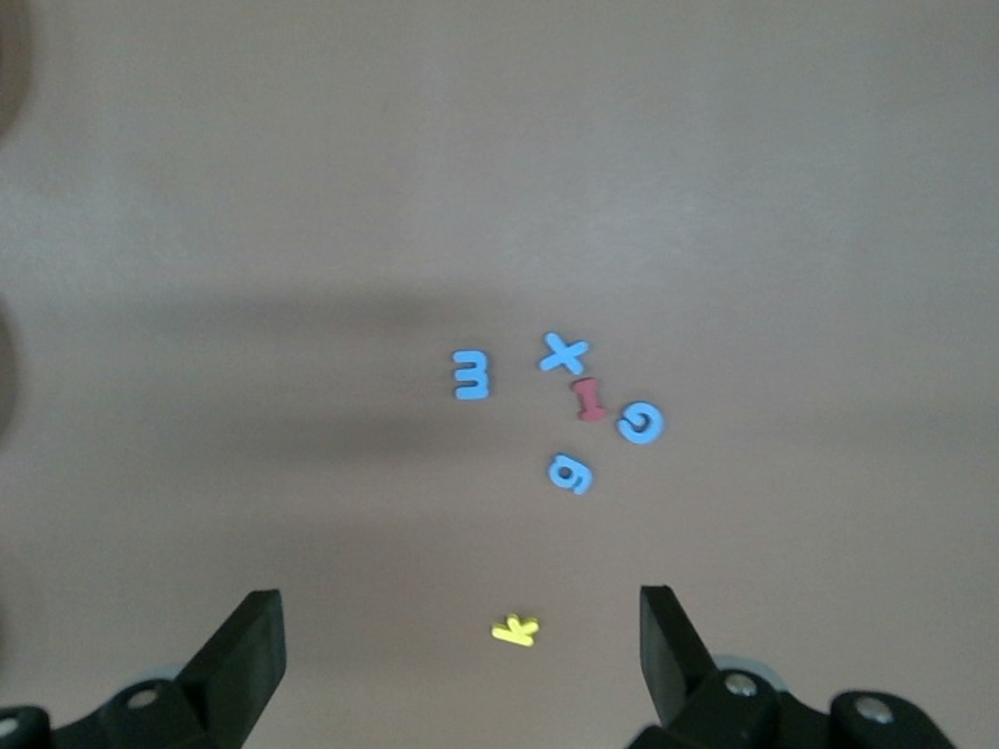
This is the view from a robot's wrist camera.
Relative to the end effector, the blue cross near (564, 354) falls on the right.
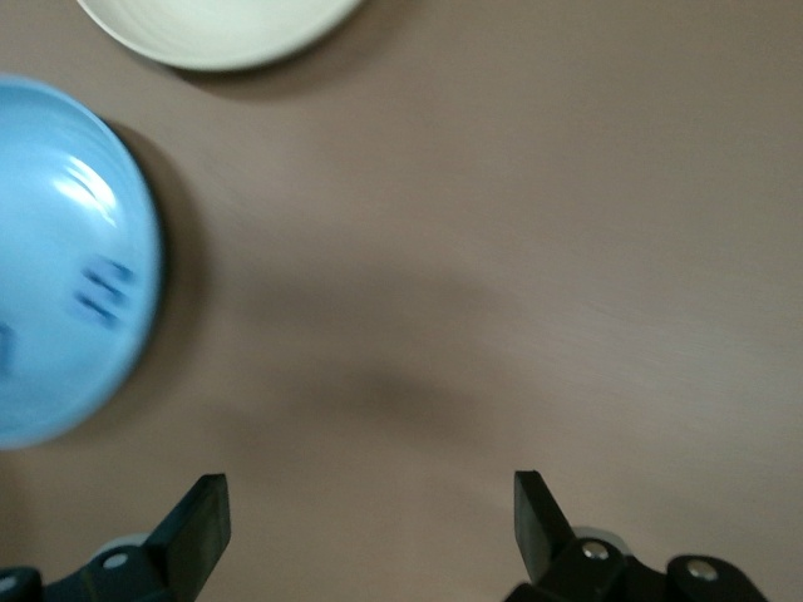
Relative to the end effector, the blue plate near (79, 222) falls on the left.
